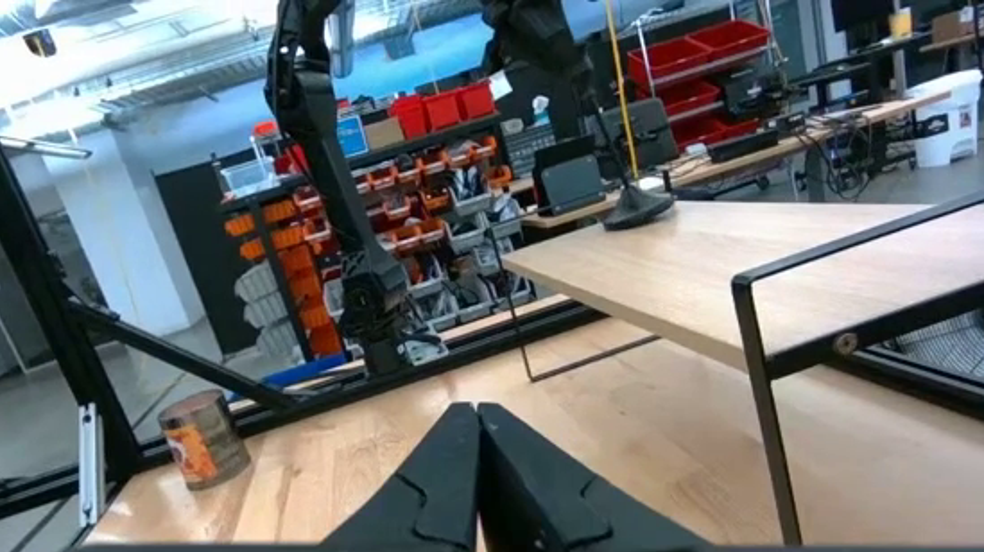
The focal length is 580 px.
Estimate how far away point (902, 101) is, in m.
2.637
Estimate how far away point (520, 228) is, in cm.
243.8
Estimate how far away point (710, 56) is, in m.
3.938
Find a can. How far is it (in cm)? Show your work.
Pixel: (210, 456)
Edge pixels: (186, 397), (221, 482)
Size in the image = sqrt((221 - 186)^2 + (482 - 397)^2) = 92 px
Real size: about 10.3 cm
Distance = focal length * real size / size in the image = 580 * 10.3 / 92 = 64.9 cm
